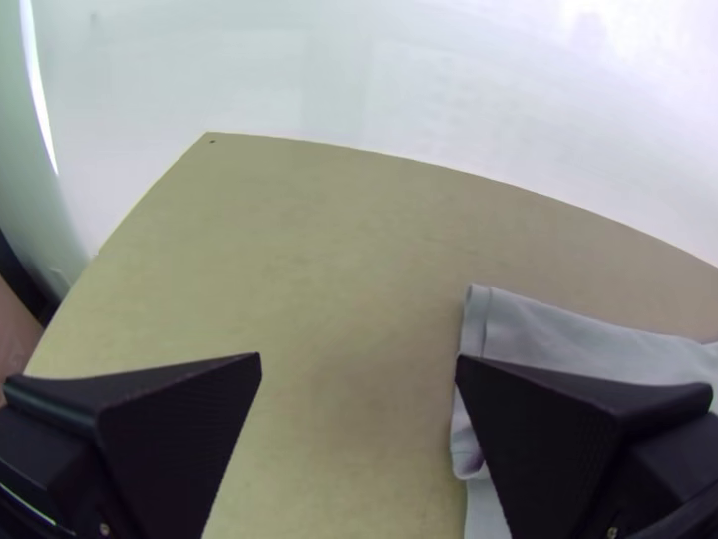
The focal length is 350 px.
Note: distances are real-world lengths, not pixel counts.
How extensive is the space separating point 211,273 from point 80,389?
21.0 centimetres

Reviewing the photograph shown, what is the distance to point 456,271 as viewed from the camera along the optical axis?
277 millimetres

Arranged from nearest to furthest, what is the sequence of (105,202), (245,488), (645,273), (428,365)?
(245,488)
(428,365)
(645,273)
(105,202)

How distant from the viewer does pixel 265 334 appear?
8.57 inches

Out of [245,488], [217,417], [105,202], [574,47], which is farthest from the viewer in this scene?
[105,202]

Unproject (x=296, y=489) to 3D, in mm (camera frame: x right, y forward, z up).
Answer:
(-33, 155, -118)

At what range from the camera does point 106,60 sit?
1.092 feet

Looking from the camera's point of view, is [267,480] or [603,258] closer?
[267,480]

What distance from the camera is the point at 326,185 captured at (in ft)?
1.096

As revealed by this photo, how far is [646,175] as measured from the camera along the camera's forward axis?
361mm

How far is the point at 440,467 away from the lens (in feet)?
0.562

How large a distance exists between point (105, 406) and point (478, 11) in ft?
1.362

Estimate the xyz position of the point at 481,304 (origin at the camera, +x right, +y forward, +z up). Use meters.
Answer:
(0.092, 0.249, -0.027)

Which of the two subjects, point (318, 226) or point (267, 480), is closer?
point (267, 480)

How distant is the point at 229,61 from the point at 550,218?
16.99 inches

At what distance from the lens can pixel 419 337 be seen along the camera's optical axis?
23.1cm

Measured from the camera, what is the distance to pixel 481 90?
343mm

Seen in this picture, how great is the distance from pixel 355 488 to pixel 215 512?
7.8 centimetres

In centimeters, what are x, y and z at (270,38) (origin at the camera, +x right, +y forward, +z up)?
(-10.2, 32.5, 26.9)

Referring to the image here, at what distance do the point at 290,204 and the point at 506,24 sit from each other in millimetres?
306

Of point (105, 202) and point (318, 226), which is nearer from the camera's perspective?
point (318, 226)

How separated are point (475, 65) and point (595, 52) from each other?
15.8cm

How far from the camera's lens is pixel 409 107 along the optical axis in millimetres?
374
